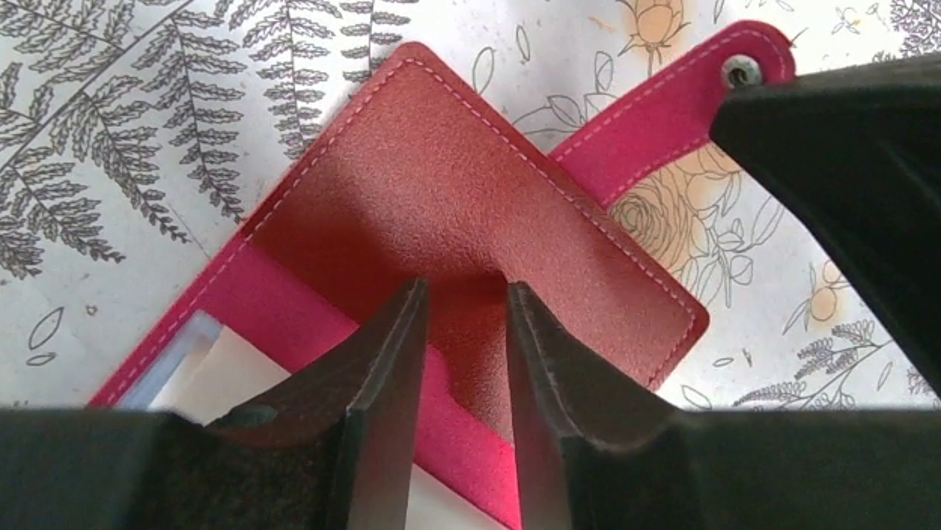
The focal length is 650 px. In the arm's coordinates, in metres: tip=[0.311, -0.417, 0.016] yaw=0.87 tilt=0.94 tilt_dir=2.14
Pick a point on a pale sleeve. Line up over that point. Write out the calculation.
Pale sleeve: at (234, 383)
Spot straight below the gripper: (456, 287)
Error right in the image ≈ -0.051 m
Error up in the image ≈ -0.019 m
Image right, in the arm's axes = (cos(yaw), sin(yaw)) = (cos(0.87), sin(0.87)) = (0.645, 0.764)
Image up, in the arm's axes = (-sin(yaw), cos(yaw)) = (-0.764, 0.645)
Move = error right × image right + error up × image up = -0.051 × (0.645, 0.764) + (-0.019) × (-0.764, 0.645) = (-0.018, -0.051) m
Goal = tip + move = (0.311, -0.417) + (-0.018, -0.051) = (0.293, -0.468) m
Length of the move = √((-0.018)² + (-0.051)²) = 0.054 m
Lined up before moving (within 0.02 m)? 0.054 ≥ 0.02, so no
